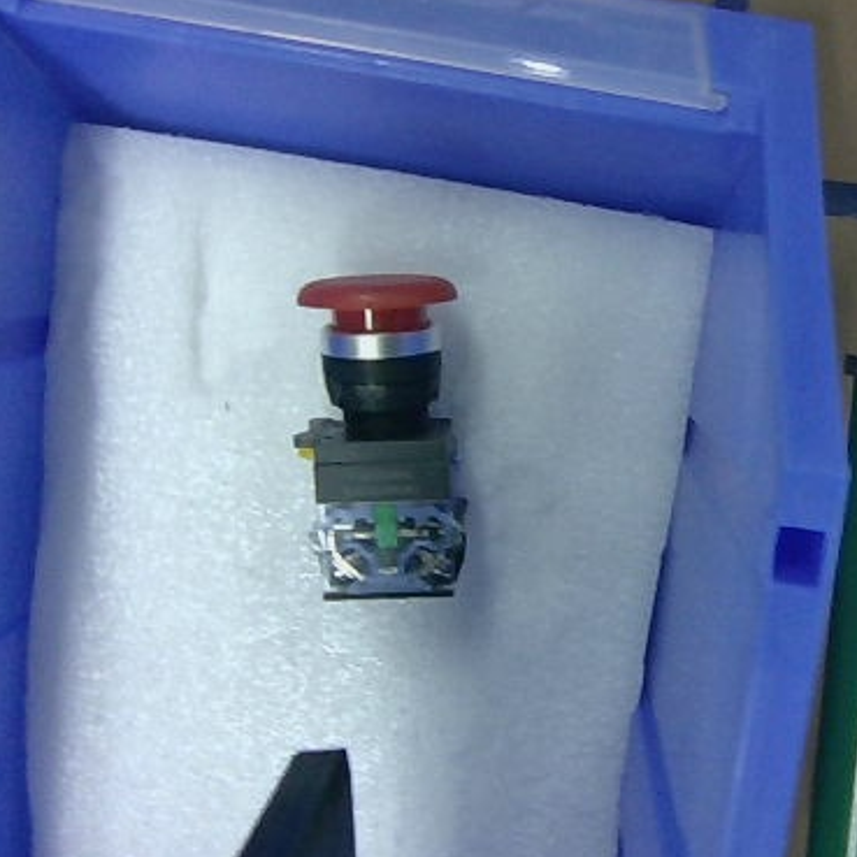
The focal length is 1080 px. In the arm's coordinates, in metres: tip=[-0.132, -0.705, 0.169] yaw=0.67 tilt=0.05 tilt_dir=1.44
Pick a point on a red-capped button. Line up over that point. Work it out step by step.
Red-capped button: pixel (368, 303)
Where the gripper would land: (621, 559)
Gap right in the image ≈ -0.060 m
Gap up in the image ≈ 0.071 m
Image right, in the arm's axes = (cos(yaw), sin(yaw)) = (cos(0.67), sin(0.67)) = (0.784, 0.621)
Image up, in the arm's axes = (-sin(yaw), cos(yaw)) = (-0.621, 0.784)
Move = gap right * image right + gap up * image up = -0.060 * (0.784, 0.621) + 0.071 * (-0.621, 0.784) = (-0.091, 0.018) m
Target = tip + move = (-0.132, -0.705) + (-0.091, 0.018) = (-0.223, -0.687) m
Distance to move = sqrt((-0.091)^2 + 0.018^2) = 0.093 m
Already lined up (within 0.02 m)? 0.093 >= 0.02, so no
